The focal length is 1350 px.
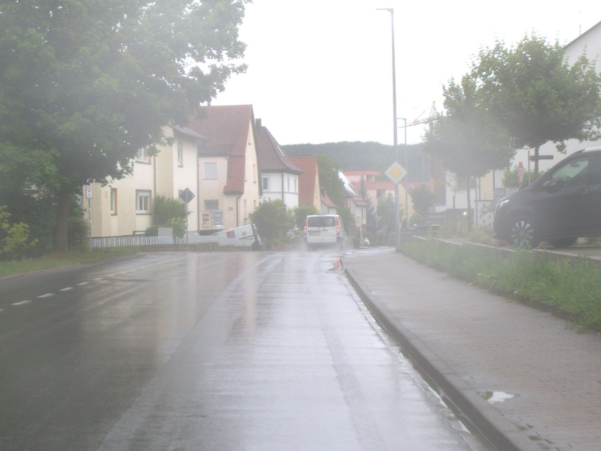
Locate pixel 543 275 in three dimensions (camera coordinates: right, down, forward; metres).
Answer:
(3.57, 0.72, 19.83)

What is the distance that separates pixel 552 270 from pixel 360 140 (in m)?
26.0

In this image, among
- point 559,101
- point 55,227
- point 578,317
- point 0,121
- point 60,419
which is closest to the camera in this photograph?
point 60,419

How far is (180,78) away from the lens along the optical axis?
142ft

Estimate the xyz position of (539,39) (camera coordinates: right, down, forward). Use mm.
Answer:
(5398, -4163, 30538)

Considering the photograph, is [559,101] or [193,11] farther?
[193,11]

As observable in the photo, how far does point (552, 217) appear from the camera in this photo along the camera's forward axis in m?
26.1

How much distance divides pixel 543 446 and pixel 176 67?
3205cm

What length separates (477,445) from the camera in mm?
8862

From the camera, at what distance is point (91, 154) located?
1659 inches

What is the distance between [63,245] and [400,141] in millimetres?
11974

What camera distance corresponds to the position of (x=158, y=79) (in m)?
40.6

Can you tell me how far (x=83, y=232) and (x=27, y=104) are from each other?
6.69 meters

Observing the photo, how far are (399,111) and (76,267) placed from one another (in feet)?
50.8

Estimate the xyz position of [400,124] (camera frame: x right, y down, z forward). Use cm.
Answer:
(335, -337, 4521)

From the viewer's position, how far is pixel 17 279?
2685 centimetres

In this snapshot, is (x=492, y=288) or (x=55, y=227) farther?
(x=55, y=227)

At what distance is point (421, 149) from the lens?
148 ft

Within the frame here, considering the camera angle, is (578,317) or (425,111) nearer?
(578,317)

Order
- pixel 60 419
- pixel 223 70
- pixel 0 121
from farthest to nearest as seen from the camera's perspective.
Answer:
pixel 223 70 → pixel 0 121 → pixel 60 419

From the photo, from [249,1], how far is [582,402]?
34836 millimetres

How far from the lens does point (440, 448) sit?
28.2 ft

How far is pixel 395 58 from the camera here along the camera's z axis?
1777 inches
